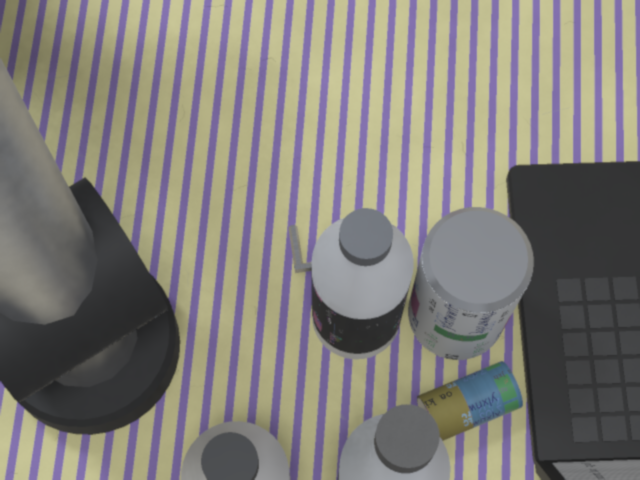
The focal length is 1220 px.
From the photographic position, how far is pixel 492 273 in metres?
0.71

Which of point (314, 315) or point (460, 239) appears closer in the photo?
point (460, 239)

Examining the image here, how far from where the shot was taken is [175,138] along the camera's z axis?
87.4 centimetres

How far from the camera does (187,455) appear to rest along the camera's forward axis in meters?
0.68

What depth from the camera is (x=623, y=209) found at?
84.4 cm

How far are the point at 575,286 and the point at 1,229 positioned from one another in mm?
419

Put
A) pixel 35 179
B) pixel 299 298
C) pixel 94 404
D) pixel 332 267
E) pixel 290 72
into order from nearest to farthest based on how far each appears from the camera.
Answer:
pixel 35 179, pixel 332 267, pixel 94 404, pixel 299 298, pixel 290 72

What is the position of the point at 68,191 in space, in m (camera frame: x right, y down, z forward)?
(-0.126, -0.024, 0.609)

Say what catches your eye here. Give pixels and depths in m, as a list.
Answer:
- can (468, 282): 0.710 m
- bottle (360, 284): 0.696 m

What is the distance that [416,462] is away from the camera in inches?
22.28

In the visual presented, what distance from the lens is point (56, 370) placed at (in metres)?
0.67

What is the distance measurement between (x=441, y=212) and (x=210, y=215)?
0.16 metres

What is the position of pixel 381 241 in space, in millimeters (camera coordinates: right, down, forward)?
(34, 1, 672)

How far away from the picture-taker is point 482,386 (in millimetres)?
780

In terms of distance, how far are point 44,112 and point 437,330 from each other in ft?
1.09

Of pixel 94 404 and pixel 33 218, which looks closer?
pixel 33 218

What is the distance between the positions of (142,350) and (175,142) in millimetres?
167

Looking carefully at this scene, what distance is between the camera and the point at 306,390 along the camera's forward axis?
0.81 meters
